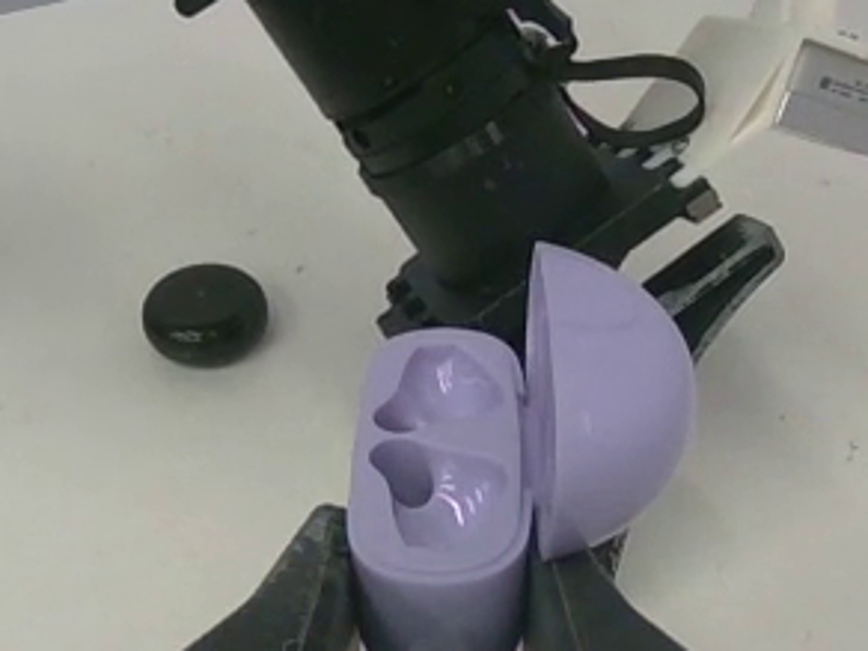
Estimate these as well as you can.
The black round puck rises 2.0 cm from the table.
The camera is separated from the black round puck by 44.6 cm.
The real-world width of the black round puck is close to 4.7 cm.
